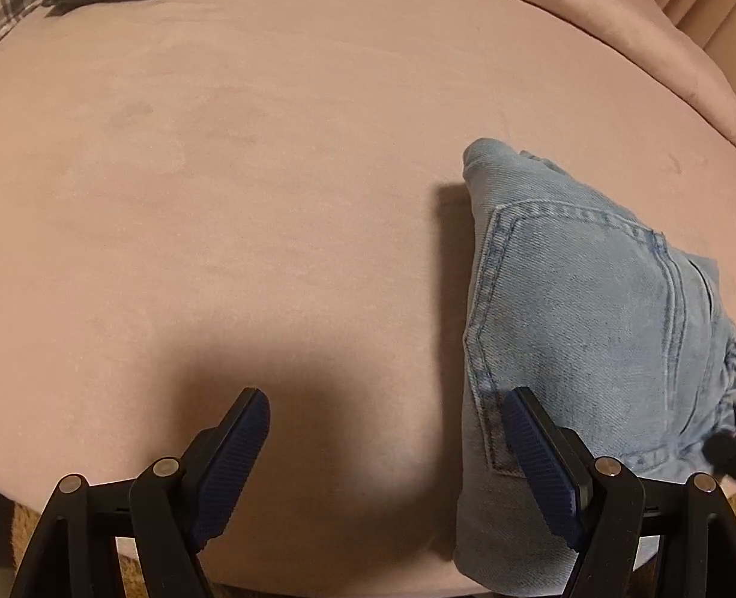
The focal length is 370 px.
How much further from the camera does the spot at (386, 118) appear to be than the spot at (103, 446) in millimetres? Return JSON.
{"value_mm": 103}
How much further from the camera does the spot at (562, 84) appear to be than the pink bed located at (212, 218) in millimetres? Return JSON.
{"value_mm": 140}
How much further from the camera does the spot at (513, 115) appear to be than the spot at (235, 440) in millimetres? Return JSON.
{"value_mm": 174}
How much further from the camera does the spot at (628, 74) appear to be than the spot at (326, 565) in millimetres? Return JSON.
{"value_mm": 281}
need distance the pink bed located at (212, 218) to the spot at (513, 115)
Answer in millimetres. Return JSON.
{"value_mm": 241}
Measure the spot at (235, 440) to the spot at (562, 84), straight line. Answer in millimetres. Return JSON.
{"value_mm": 425}
